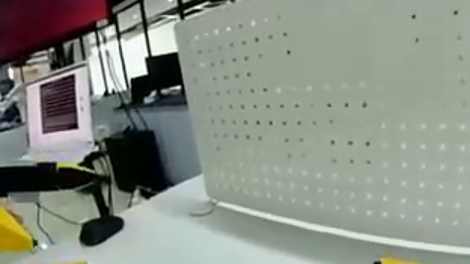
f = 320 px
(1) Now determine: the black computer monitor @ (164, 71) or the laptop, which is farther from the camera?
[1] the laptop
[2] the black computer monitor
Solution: 2
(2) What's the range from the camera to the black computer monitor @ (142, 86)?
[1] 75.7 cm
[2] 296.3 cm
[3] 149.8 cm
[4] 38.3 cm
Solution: 2
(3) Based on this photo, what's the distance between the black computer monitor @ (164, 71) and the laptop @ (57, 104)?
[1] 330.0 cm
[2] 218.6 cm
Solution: 2
